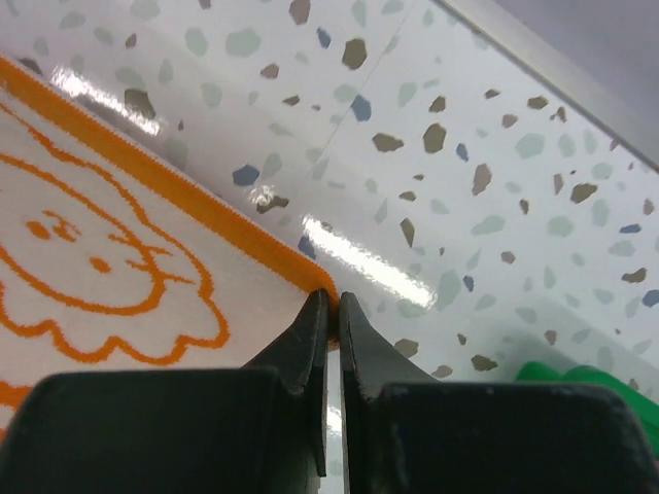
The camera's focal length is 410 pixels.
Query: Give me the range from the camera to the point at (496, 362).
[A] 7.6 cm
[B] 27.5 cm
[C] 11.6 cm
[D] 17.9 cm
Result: B
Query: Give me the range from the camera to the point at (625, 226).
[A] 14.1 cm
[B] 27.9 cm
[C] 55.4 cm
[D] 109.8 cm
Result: B
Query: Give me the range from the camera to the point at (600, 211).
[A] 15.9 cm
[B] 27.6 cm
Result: B
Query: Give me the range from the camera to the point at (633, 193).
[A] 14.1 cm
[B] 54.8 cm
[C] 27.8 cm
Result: C
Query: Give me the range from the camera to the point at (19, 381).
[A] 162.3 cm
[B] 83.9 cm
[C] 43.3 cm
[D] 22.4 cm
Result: D
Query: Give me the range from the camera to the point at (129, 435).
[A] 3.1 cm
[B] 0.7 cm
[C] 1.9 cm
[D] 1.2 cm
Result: A
